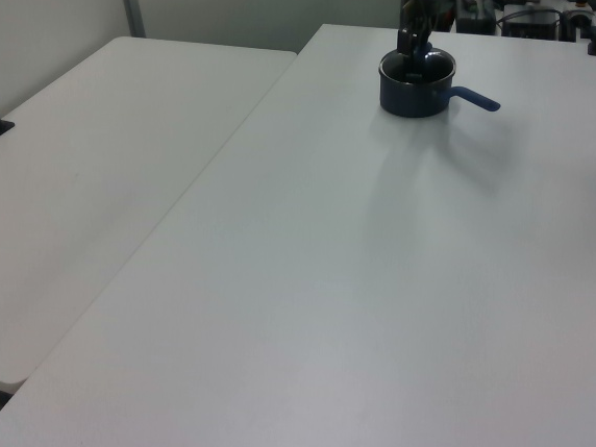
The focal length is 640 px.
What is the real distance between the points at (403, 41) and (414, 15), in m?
0.057
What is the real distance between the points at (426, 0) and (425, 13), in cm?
2.9
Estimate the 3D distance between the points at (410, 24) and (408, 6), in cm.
3.9
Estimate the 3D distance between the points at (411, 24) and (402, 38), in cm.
3.4
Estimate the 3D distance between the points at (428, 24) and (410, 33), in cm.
7.8
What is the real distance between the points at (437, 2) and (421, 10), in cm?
3.6
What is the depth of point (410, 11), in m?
1.332
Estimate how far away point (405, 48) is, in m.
1.378
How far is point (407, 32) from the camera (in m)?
1.335
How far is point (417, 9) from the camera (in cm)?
131.8
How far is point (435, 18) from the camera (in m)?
1.412
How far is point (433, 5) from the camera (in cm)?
131.2
